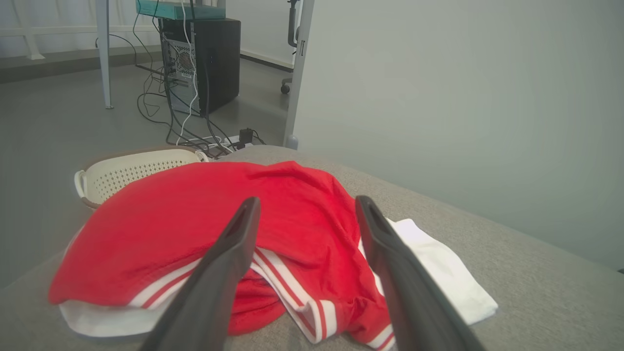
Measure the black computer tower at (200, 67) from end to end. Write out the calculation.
Real span ≈ 43.0 cm
Edge pixels: (200, 20), (201, 113)
Apparent span = √((201 - 200)² + (113 - 20)²) = 93 px
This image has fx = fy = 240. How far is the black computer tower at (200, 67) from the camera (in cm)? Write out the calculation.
Distance from the camera = focal length · real span / apparent span = 240 · 43.0 / 93 = 111.0 cm
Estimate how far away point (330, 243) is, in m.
0.208
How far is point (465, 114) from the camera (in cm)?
52.9
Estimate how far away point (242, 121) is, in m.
1.412
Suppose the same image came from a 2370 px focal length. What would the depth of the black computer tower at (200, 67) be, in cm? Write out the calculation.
Distance from the camera = focal length · real span / apparent span = 2370 · 43.0 / 93 = 1095.8 cm
